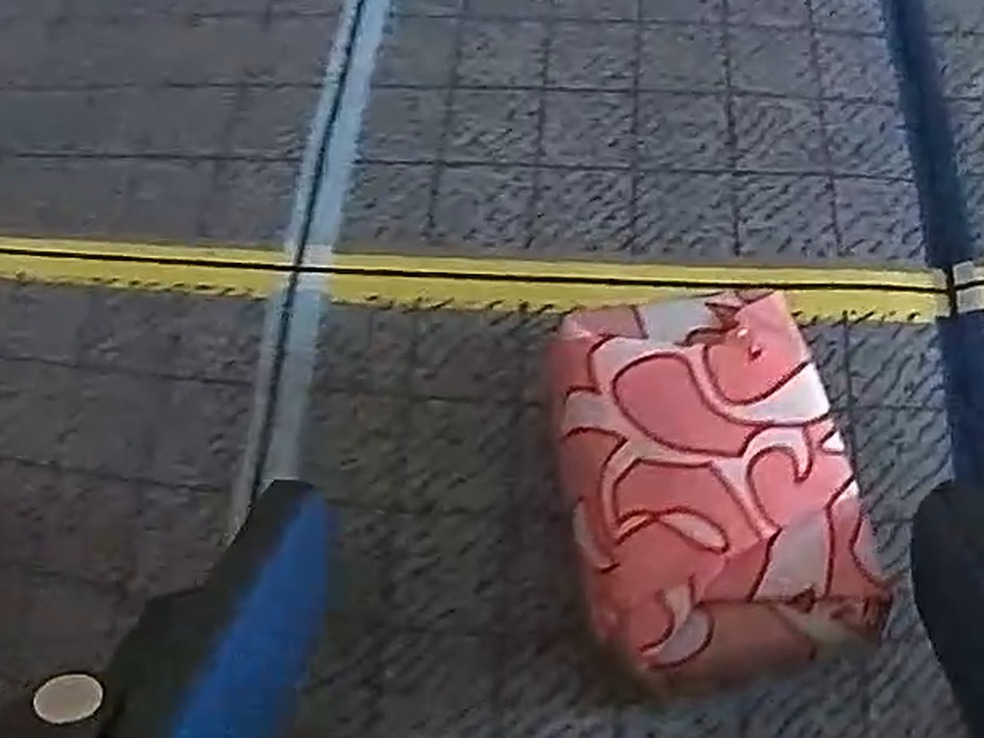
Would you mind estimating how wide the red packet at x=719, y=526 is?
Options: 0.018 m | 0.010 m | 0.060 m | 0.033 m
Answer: 0.033 m
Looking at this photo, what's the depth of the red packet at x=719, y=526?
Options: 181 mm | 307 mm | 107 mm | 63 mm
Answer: 107 mm
